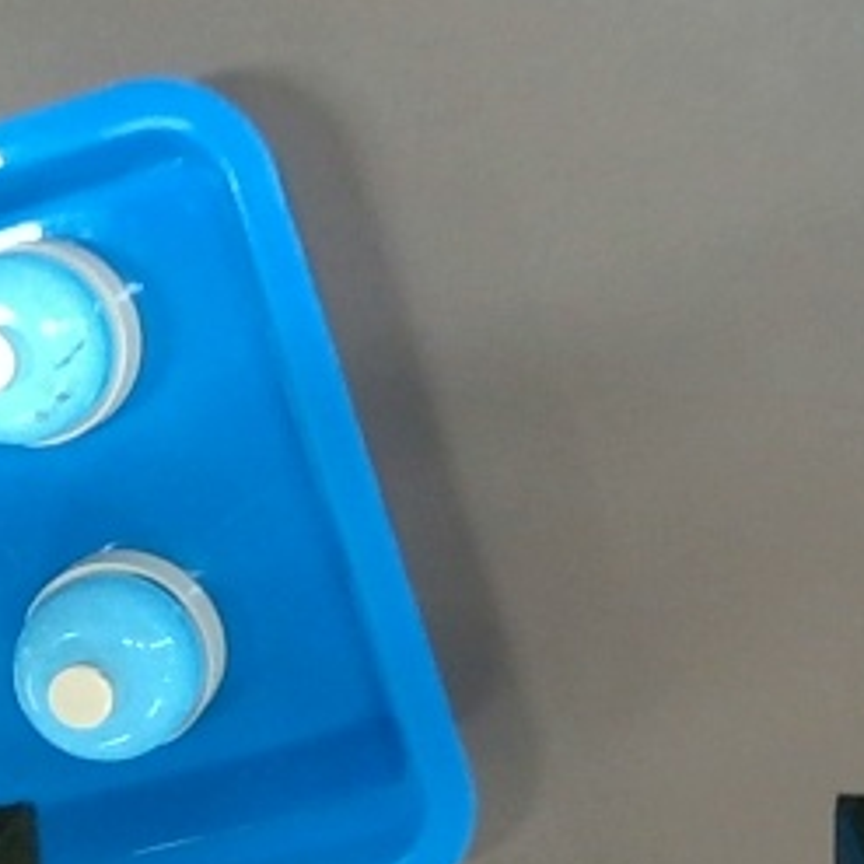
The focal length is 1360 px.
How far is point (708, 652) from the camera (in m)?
0.429
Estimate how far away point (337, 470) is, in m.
0.397
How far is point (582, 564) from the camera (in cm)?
42.8
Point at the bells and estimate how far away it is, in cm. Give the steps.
Pixel: (33, 351)
Endpoints: (29, 246), (29, 445)
Apparent span = 445 - 246 = 199 px
Physical span ~ 5.9 cm
Distance from the camera = focal length * physical span / apparent span = 1360 * 5.9 / 199 = 40.3 cm
